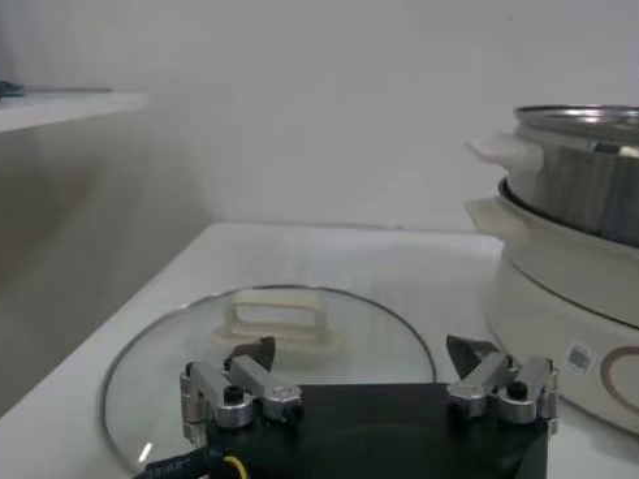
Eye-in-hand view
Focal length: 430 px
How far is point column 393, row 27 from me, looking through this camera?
61.1 centimetres
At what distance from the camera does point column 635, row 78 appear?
58.9 centimetres
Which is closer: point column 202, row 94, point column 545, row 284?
point column 545, row 284
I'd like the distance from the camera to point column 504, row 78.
61.3 centimetres
